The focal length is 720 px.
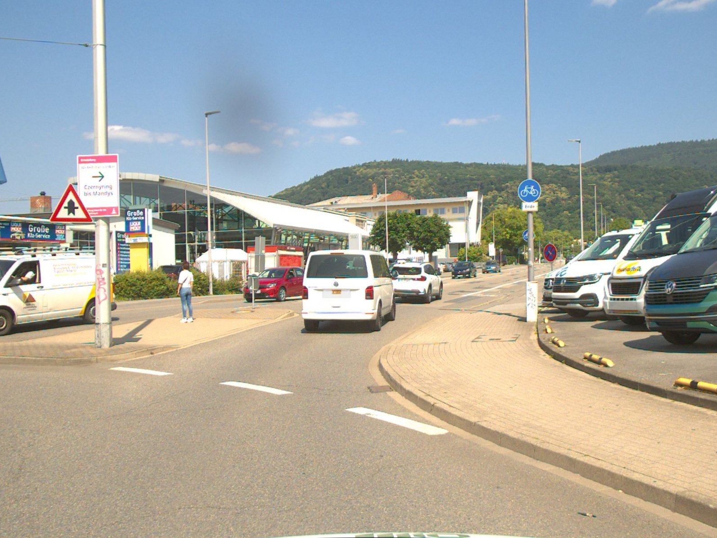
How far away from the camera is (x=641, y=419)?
6686mm

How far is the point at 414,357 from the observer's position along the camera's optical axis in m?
12.1

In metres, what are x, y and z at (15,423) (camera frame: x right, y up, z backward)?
(-3.63, -1.55, -7.73)

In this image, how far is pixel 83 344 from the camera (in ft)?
54.9

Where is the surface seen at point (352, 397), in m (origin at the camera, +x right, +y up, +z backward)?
(-0.08, -1.53, -9.07)

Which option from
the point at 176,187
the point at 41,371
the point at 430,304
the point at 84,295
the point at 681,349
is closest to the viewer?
the point at 681,349

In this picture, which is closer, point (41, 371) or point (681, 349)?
point (681, 349)

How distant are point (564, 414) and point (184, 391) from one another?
508 centimetres

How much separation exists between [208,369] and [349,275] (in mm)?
5632

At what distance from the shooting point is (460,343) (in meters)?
14.0

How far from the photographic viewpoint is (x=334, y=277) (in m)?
17.2

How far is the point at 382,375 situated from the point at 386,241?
6027 cm

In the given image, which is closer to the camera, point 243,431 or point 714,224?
point 243,431

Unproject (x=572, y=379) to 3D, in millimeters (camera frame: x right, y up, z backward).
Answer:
(2687, -1325, -9008)

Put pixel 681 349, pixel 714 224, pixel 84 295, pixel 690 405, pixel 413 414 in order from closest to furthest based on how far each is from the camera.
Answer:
pixel 690 405, pixel 413 414, pixel 681 349, pixel 714 224, pixel 84 295

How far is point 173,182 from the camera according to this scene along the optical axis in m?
67.7

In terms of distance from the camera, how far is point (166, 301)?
3246 cm

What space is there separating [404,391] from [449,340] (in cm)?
575

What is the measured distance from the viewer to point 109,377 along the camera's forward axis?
37.5ft

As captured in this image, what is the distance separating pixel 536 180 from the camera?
1908 centimetres

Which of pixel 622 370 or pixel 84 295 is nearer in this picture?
pixel 622 370

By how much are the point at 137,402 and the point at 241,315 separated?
13.2 metres

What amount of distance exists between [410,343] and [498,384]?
6232 millimetres
